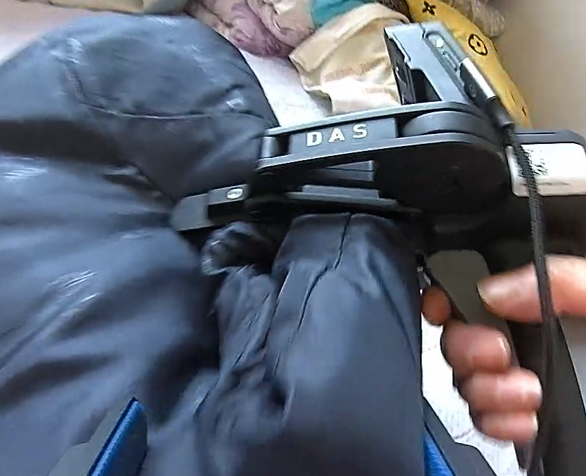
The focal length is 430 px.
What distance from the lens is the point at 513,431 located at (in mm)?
115

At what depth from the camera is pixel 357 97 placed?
20.22 inches

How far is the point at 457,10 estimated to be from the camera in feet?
2.16

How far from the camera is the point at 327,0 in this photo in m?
0.55

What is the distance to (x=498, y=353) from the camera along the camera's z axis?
12.0 cm

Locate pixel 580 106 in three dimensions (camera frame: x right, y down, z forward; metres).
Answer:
(0.551, -0.270, 0.677)

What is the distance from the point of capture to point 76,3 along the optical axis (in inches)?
23.57

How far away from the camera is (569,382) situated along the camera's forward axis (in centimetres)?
10.4

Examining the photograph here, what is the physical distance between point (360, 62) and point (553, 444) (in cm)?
55.7

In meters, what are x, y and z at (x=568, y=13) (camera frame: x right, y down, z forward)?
(0.542, -0.460, 0.646)

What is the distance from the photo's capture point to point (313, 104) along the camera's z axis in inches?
22.39

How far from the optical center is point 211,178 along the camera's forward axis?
21.1 cm

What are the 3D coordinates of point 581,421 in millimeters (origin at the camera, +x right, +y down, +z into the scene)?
(84, 49, 97)
